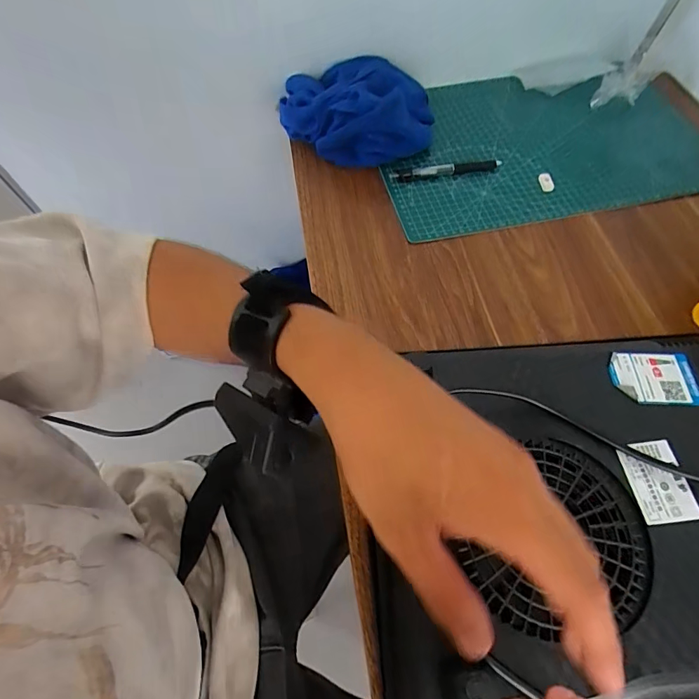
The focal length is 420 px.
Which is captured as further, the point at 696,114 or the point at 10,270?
the point at 696,114

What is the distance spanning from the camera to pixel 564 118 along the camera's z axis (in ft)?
1.947

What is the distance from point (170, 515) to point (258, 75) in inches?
23.71

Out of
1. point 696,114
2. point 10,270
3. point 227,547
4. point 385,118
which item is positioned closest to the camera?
point 10,270

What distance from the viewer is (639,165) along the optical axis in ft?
1.785

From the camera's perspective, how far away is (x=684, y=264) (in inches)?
19.42

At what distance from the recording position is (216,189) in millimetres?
906

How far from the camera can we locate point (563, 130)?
57.9 centimetres

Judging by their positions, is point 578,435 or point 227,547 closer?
point 578,435

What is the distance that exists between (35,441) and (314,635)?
84.7 centimetres

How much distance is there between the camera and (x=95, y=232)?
11.05 inches

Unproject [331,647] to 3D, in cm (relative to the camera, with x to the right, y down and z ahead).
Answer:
(-3.7, 62.2, 88.1)

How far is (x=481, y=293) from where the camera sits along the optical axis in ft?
1.451

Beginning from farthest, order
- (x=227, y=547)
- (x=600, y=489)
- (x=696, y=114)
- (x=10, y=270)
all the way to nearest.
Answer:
(x=696, y=114) > (x=227, y=547) > (x=600, y=489) > (x=10, y=270)

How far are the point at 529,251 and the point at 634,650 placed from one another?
14.36 inches

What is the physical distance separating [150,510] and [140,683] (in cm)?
19.6

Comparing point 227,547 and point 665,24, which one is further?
point 665,24

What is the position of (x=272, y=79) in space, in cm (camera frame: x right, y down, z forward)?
(-11.9, -41.8, 65.3)

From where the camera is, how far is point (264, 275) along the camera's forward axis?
206 millimetres

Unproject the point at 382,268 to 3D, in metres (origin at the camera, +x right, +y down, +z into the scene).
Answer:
(0.035, -0.086, 0.449)

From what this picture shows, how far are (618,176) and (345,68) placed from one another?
0.387 m

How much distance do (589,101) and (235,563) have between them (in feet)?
2.466

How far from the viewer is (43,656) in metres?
0.216
